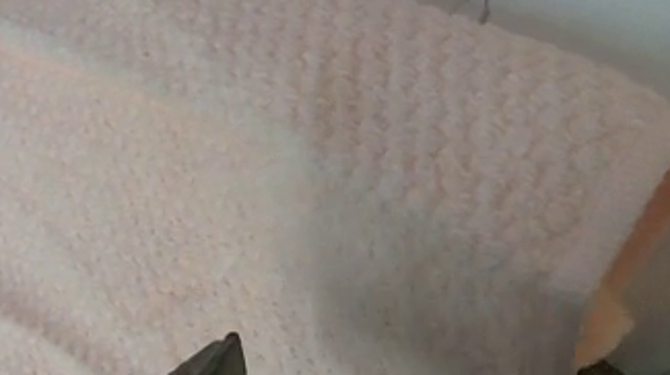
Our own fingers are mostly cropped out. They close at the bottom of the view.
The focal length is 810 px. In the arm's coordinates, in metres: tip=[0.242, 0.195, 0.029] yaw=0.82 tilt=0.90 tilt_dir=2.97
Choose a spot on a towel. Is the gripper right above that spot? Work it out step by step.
Towel: pixel (178, 139)
Where the gripper would land: (405, 357)
Gap right in the picture ≈ -0.064 m
Gap up in the picture ≈ 0.041 m
Picture right, in the arm's axes = (cos(yaw), sin(yaw)) = (cos(0.82), sin(0.82)) = (0.682, 0.731)
Picture up, in the arm's axes = (-sin(yaw), cos(yaw)) = (-0.731, 0.682)
Move = gap right × picture right + gap up × picture up = -0.064 × (0.682, 0.731) + 0.041 × (-0.731, 0.682) = (-0.074, -0.019) m
Goal = tip + move = (0.242, 0.195) + (-0.074, -0.019) = (0.168, 0.176) m
Length of the move = √((-0.074)² + (-0.019)²) = 0.076 m
Lined up (within 0.02 m)? 0.076 ≥ 0.02, so no
